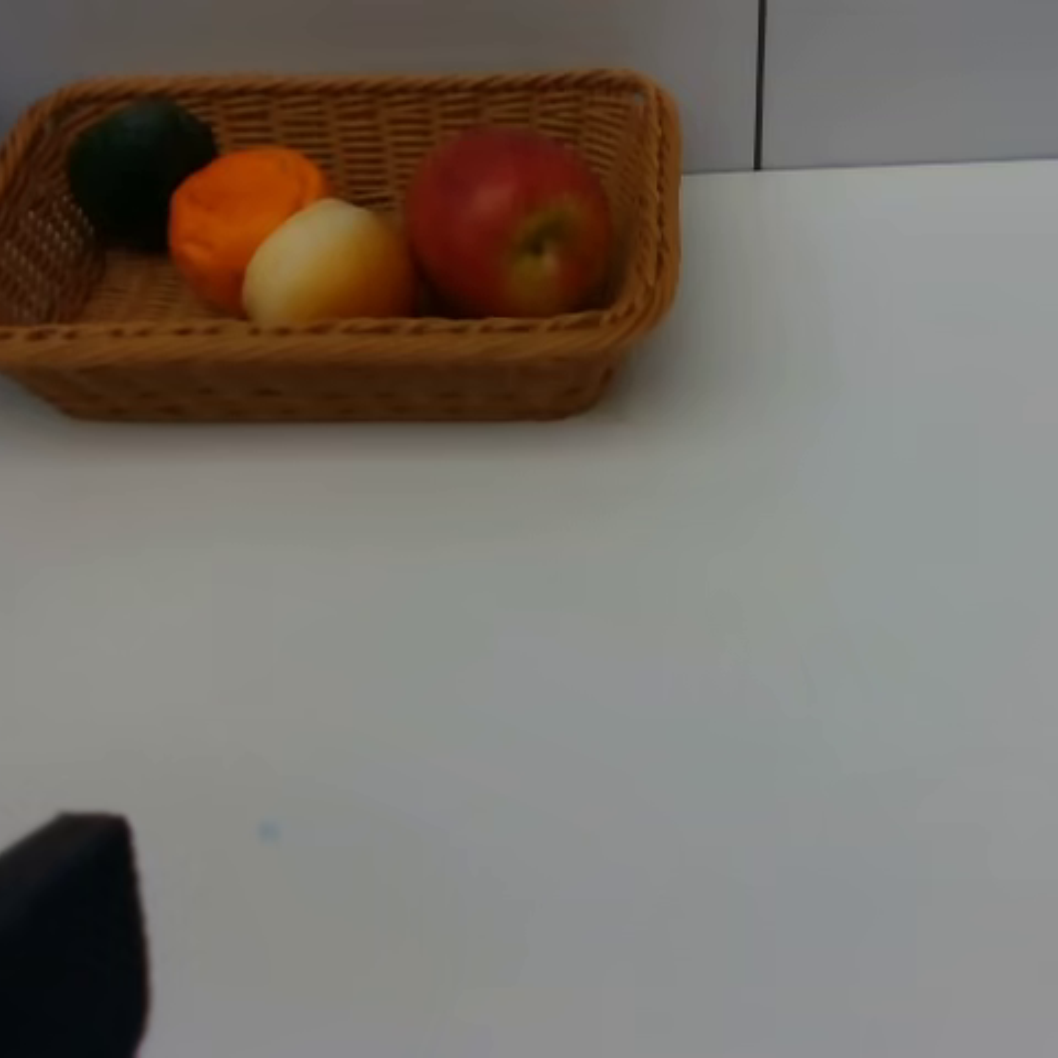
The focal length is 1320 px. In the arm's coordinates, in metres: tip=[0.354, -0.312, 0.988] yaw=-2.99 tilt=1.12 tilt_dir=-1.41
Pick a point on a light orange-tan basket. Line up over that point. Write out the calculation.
Light orange-tan basket: pixel (329, 382)
Where the gripper would land: below the image
Error right in the image ≈ -0.128 m
Error up in the image ≈ 0.343 m
Image right, in the arm's axes = (cos(yaw), sin(yaw)) = (cos(-2.99), sin(-2.99)) = (-0.989, -0.151)
Image up, in the arm's axes = (-sin(yaw), cos(yaw)) = (0.151, -0.989)
Move = error right × image right + error up × image up = -0.128 × (-0.989, -0.151) + 0.343 × (0.151, -0.989) = (0.178, -0.320) m
New position = tip + move = (0.354, -0.312) + (0.178, -0.320) = (0.532, -0.632) m
Length of the move = √(0.178² + (-0.320)²) = 0.366 m
Lined up before the move (within 0.02 m)? 0.366 ≥ 0.02, so no
